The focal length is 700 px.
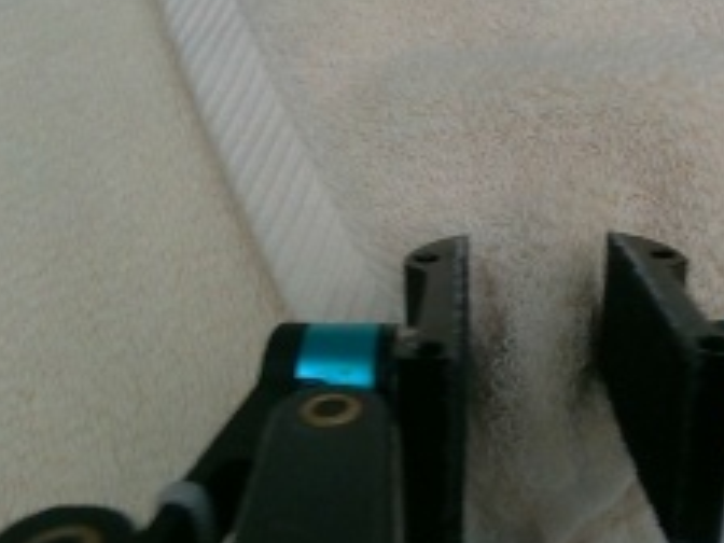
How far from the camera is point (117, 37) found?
0.16 m

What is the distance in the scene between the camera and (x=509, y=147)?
0.12 m

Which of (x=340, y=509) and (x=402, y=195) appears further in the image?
(x=402, y=195)

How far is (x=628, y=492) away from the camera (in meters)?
0.09

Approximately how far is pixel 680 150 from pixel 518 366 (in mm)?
50

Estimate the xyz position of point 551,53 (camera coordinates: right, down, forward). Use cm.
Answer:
(3.9, -4.5, 14.1)

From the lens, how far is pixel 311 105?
0.478ft

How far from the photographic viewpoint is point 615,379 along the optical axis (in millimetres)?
91

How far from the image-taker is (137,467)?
0.11 metres

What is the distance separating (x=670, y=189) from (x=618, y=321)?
3.2cm

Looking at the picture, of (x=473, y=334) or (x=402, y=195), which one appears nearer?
(x=473, y=334)

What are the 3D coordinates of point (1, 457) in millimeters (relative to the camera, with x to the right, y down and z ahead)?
(-60, 31, 127)

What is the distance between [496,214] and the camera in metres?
0.12

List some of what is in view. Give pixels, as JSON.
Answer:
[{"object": "hem band", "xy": [218, 79]}]

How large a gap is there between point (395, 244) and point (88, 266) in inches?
2.42

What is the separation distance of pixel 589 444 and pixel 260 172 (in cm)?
8.1

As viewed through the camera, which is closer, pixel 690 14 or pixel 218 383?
pixel 218 383

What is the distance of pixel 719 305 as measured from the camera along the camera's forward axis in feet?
0.33
